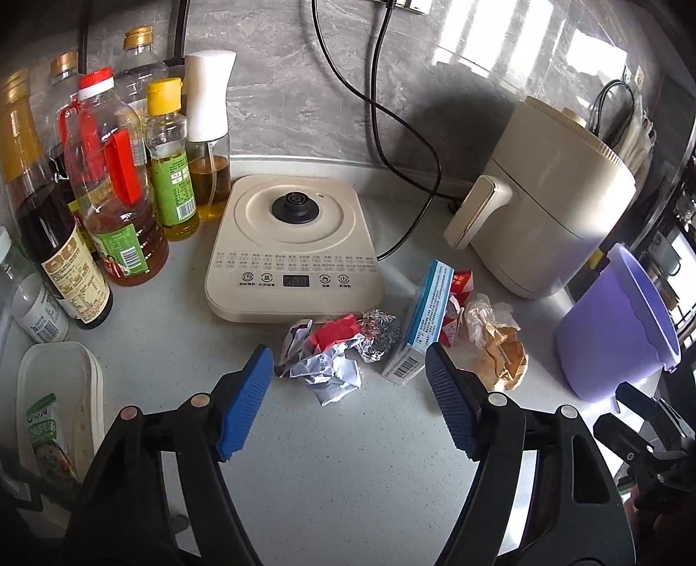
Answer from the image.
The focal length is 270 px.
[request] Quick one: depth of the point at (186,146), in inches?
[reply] Around 9 in.
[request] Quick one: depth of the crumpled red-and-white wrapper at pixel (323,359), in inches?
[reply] Around 7 in.
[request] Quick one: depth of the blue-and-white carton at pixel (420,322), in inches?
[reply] Around 8 in.
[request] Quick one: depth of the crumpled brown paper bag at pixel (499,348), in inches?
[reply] Around 9 in.
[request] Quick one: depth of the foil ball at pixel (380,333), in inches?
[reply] Around 8 in.
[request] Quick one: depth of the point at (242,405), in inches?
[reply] Around 3 in.
